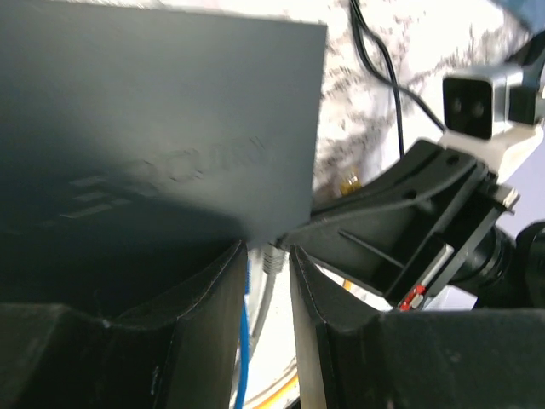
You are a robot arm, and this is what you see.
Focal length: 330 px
**Question:** What's the depth of the point at <111, 151> in this frame?
1. 14.2 cm
2. 9.6 cm
3. 6.6 cm
**Answer:** 2. 9.6 cm

**Question:** Could you check which is nearer to the camera, the point at <370, 57> or the point at <31, 167>?
1. the point at <370, 57>
2. the point at <31, 167>
**Answer:** 2. the point at <31, 167>

**Question:** Kindly provide the distance between the point at <90, 32> and the point at <530, 192>.
1. 72.3 cm
2. 33.4 cm
**Answer:** 1. 72.3 cm

**Question:** What is the true 3D distance from the point at <370, 57> to the point at <31, 167>?
1. 9.3 cm
2. 20.5 cm
**Answer:** 2. 20.5 cm

**Question:** Tell me the distance from the camera to the point at <378, 108>.
1. 91.6 cm
2. 13.0 cm
3. 25.0 cm
4. 47.8 cm
**Answer:** 3. 25.0 cm

**Question:** distance from the point at <111, 151> to the point at <59, 229>?
1. 1.5 cm
2. 0.8 cm
3. 2.6 cm
**Answer:** 3. 2.6 cm

